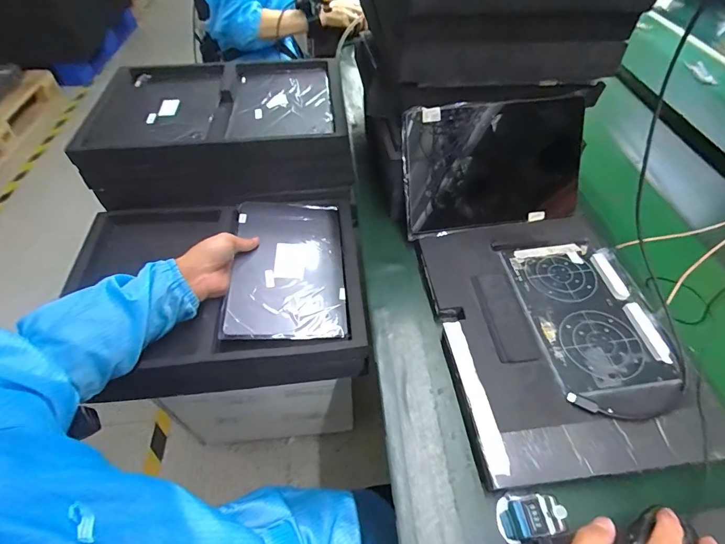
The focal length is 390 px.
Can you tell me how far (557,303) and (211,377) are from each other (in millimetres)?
459

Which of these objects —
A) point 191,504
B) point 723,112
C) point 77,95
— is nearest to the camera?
point 191,504

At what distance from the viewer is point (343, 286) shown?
1.886 feet

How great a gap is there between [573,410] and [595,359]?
72mm

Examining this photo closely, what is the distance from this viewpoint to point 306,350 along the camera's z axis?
1.613ft

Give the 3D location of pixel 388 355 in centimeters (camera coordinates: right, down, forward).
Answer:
(3.2, 10.3, 47.9)

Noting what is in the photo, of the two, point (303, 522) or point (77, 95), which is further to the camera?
point (77, 95)

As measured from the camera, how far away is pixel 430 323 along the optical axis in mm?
500

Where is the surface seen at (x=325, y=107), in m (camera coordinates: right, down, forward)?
(-0.063, -0.276, 0.649)

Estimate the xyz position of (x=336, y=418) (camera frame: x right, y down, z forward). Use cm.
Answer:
(-7.1, 39.2, 103.3)

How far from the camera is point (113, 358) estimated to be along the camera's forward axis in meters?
0.426

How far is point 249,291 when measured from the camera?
0.530m

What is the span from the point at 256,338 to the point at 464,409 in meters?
0.265

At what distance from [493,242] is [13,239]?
1.422 metres

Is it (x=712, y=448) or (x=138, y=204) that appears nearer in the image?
(x=712, y=448)

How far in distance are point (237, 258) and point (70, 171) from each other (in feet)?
3.835

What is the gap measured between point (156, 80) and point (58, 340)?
0.452 metres

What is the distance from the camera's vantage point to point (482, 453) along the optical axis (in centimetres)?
38.7

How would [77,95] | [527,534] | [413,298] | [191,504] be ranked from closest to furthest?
[527,534]
[191,504]
[413,298]
[77,95]

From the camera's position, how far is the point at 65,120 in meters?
1.382

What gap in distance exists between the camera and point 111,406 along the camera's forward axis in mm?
969

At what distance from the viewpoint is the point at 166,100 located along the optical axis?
2.013 feet

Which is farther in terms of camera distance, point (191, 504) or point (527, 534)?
point (191, 504)
